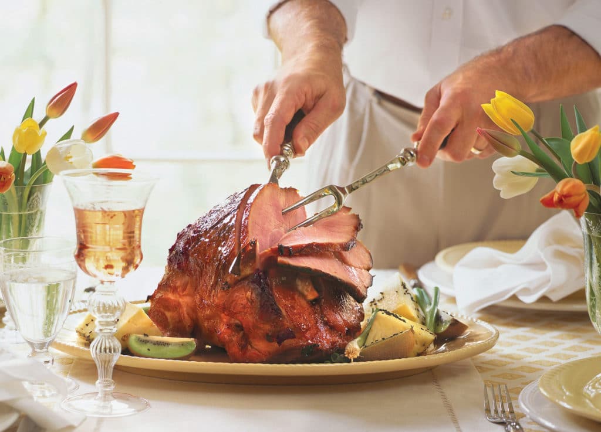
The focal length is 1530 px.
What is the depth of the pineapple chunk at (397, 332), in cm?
149.5
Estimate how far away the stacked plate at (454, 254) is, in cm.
190.0
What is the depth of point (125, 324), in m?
1.503
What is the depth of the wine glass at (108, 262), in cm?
137.2
